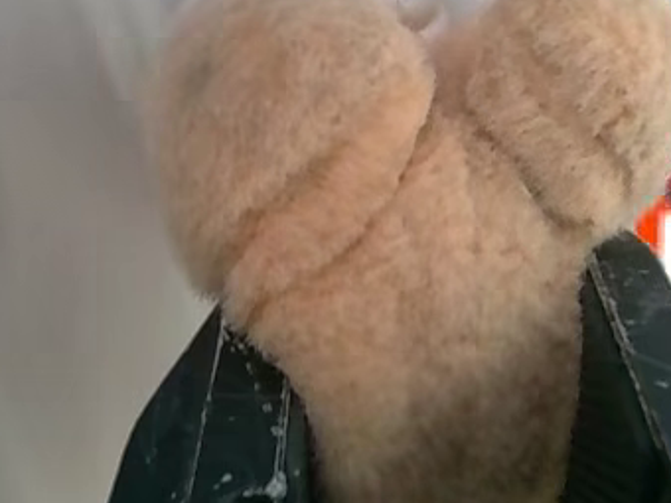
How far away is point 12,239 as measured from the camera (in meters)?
0.12

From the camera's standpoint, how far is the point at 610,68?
0.219ft

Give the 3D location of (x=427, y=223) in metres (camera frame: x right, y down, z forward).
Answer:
(0.008, -0.002, 0.067)

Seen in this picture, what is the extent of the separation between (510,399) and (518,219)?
16 mm

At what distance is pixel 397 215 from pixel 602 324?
0.064ft

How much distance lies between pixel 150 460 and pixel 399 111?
0.04 m

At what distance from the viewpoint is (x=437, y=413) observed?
69 mm

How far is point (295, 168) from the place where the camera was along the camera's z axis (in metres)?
0.07

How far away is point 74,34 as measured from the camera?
6.35 inches

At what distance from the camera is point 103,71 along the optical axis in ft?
0.54

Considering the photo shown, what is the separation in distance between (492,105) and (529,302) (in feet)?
0.06

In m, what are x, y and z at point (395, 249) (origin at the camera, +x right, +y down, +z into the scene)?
(0.005, 0.000, 0.067)

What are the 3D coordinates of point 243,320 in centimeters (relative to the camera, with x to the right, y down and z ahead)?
(-0.8, 0.6, 6.9)

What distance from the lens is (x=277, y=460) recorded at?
0.197ft

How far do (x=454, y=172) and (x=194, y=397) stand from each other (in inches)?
1.15

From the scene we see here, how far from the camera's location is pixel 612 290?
68 mm

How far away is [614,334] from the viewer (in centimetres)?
6.3

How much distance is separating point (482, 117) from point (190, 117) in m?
0.03
